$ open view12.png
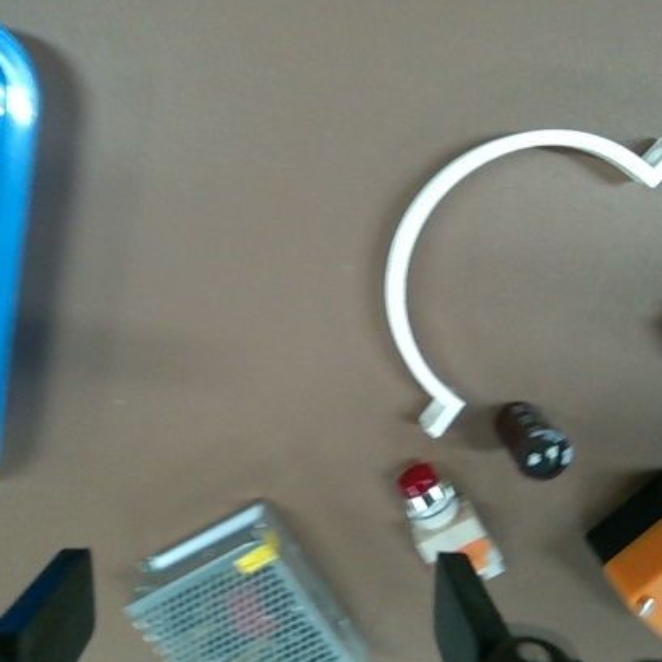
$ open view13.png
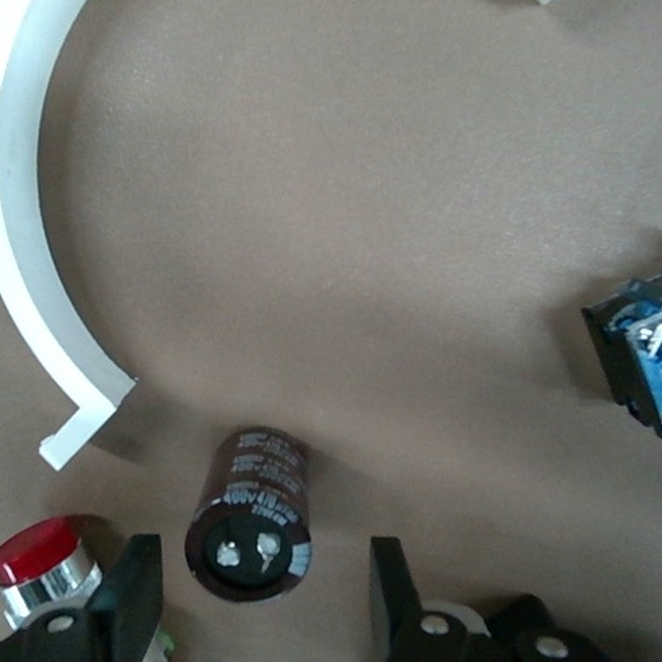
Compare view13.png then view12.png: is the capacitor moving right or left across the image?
right
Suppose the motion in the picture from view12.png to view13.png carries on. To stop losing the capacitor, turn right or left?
left
